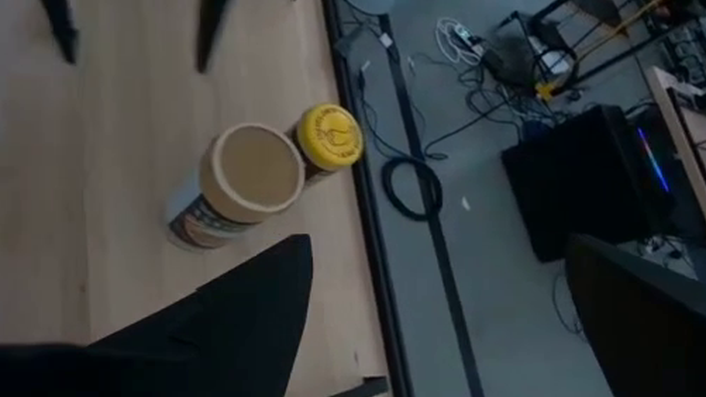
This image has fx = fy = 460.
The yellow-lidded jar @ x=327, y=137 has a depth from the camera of 13 inches.
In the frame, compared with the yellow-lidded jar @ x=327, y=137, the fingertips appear lower.
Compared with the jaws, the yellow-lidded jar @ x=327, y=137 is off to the left.
